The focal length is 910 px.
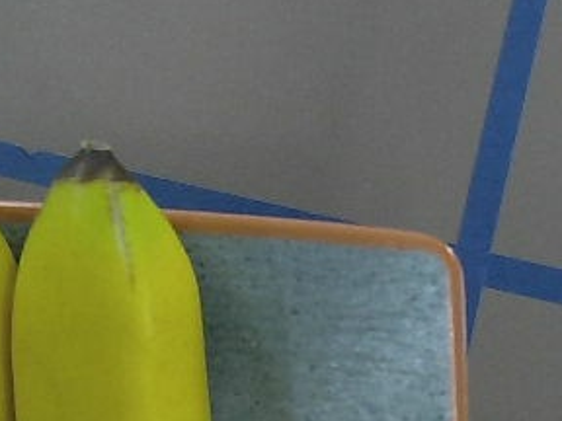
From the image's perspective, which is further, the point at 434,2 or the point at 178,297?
the point at 434,2

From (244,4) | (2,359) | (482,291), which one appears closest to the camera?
(2,359)

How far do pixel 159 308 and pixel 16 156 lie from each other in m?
0.110

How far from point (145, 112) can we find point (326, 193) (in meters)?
0.059

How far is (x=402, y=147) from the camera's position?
26.5 centimetres

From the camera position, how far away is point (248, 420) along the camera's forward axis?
208 millimetres

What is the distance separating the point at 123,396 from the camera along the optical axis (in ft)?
0.608

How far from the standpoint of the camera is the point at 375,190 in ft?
0.863

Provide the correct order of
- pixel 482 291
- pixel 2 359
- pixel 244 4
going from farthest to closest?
pixel 244 4, pixel 482 291, pixel 2 359

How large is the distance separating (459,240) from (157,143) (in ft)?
0.306

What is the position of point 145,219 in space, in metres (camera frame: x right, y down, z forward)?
(-0.028, 0.002, 0.189)

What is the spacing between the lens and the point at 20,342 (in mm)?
187

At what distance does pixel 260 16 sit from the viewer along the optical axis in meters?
0.277

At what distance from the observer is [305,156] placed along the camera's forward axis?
10.52 inches

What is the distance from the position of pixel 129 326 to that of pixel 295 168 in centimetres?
9.7

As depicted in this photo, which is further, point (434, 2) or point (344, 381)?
point (434, 2)

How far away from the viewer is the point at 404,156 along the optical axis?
26.4 cm

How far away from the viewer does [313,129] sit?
10.57 inches

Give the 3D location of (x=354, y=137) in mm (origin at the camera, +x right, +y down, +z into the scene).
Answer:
(22, -21, 267)

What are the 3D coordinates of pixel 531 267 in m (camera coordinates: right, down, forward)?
(0.072, 0.016, 0.254)

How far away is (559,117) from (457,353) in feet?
0.333
